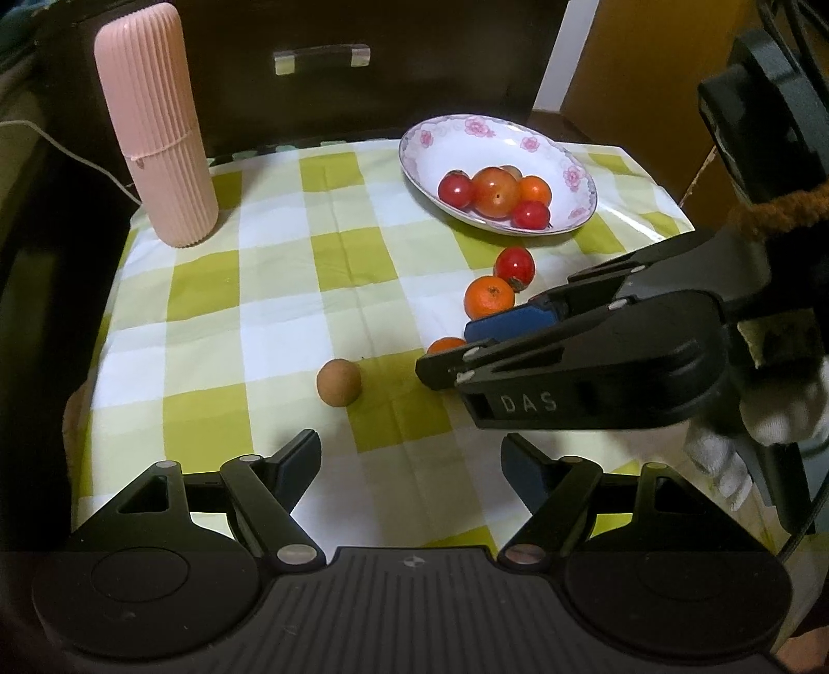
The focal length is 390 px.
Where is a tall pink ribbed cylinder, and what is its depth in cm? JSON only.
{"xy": [180, 202], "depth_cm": 23.0}
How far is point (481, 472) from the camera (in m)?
0.210
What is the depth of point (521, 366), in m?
0.118
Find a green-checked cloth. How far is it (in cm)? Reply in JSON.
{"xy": [326, 258], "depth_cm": 27.6}
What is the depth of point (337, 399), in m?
0.208
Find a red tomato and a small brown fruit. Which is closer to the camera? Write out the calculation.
Red tomato: pixel (513, 265), depth: about 26.5 cm
Small brown fruit: pixel (338, 380), depth: about 20.6 cm
Comparison: 20.6 < 26.5
Answer: small brown fruit
